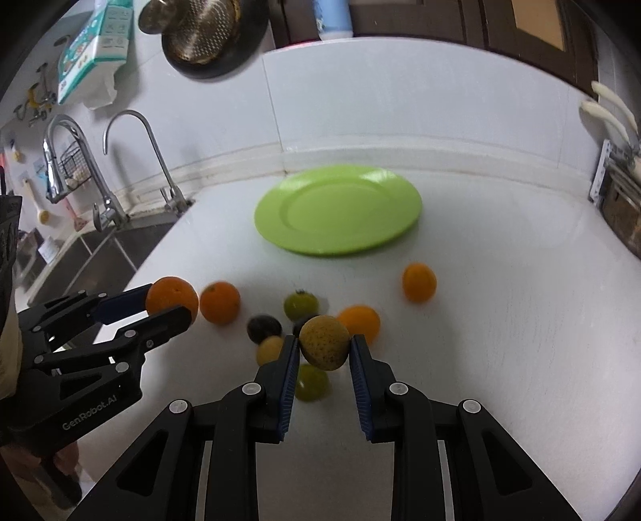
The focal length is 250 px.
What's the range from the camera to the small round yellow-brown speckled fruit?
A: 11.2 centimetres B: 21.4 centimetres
A
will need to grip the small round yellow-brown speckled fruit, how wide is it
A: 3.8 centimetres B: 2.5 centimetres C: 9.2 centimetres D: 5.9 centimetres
B
